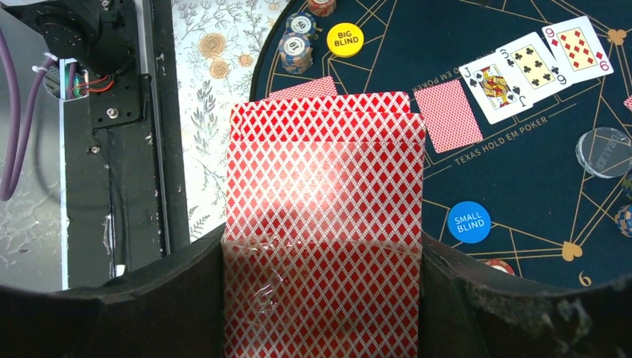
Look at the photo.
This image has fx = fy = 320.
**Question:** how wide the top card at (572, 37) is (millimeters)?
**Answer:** 63 mm

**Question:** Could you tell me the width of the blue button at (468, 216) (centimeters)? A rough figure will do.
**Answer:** 5 cm

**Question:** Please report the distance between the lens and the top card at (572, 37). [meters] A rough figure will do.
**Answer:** 0.43 m

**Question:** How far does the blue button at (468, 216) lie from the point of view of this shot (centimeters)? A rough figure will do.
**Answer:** 39 cm

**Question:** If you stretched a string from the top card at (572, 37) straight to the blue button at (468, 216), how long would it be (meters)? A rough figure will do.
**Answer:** 0.29 m

